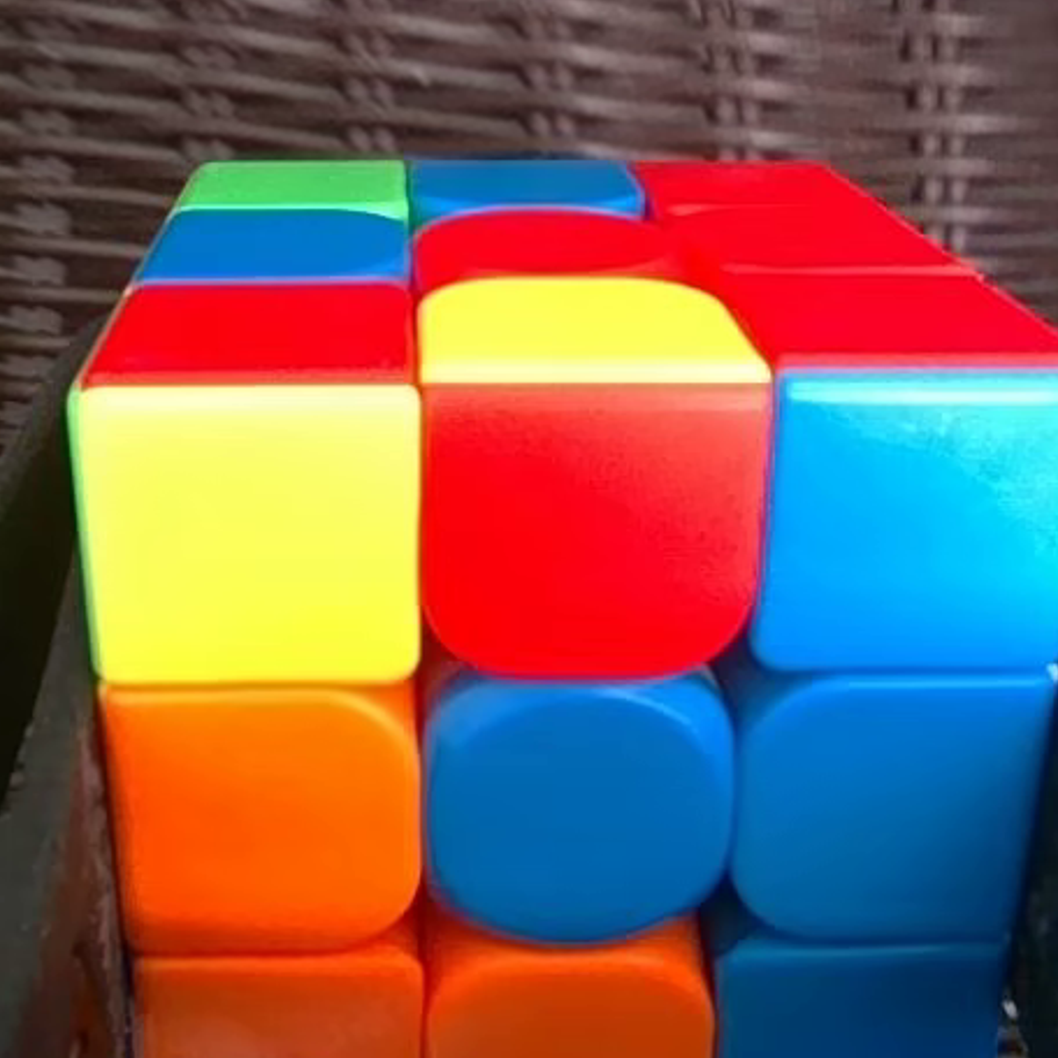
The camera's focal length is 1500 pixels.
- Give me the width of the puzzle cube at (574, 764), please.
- 2.0 cm.
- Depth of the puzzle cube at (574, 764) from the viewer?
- 9.4 cm.
